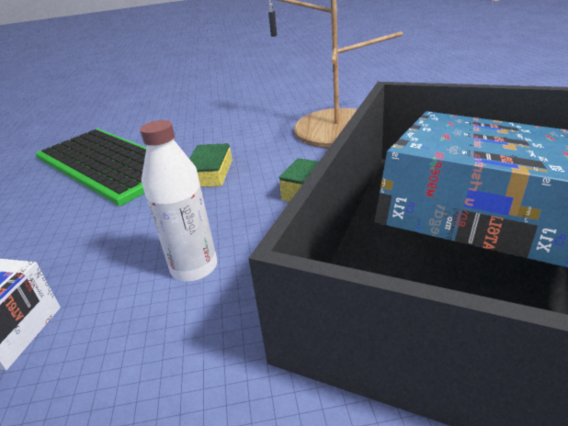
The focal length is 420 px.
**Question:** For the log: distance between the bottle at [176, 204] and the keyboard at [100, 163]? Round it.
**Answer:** It comes to 36 cm.

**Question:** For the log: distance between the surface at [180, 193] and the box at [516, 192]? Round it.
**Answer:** It comes to 28 cm.

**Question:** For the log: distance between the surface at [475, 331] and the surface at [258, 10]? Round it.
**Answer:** It comes to 209 cm.

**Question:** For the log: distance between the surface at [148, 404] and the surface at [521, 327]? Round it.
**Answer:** It comes to 28 cm.

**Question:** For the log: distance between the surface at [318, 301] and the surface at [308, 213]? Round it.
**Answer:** It comes to 9 cm.

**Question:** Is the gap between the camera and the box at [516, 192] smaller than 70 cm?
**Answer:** yes

